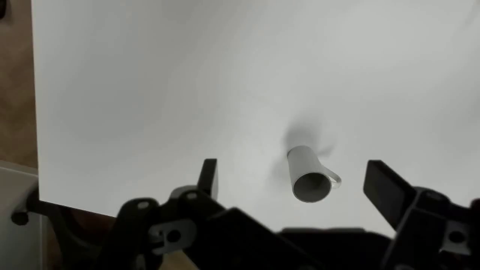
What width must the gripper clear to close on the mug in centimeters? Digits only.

8.6

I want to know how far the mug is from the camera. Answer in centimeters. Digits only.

65.2

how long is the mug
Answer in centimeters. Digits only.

12.8

